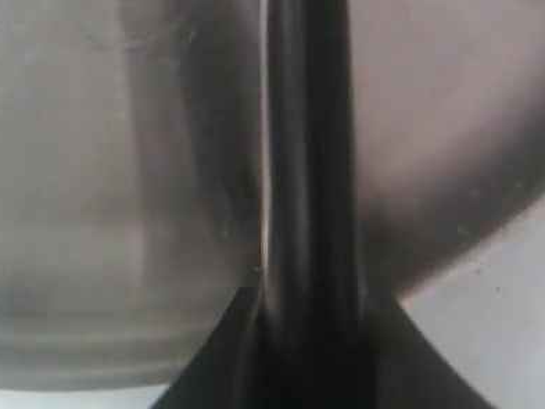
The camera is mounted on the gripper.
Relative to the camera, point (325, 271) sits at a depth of 10.5 centimeters.
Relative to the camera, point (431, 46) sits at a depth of 13.7 centimeters.
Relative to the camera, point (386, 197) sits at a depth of 14.1 centimeters.
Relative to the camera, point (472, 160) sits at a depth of 14.1 centimeters.
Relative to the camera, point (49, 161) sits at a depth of 13.7 centimeters.
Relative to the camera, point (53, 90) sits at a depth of 13.5 centimeters.
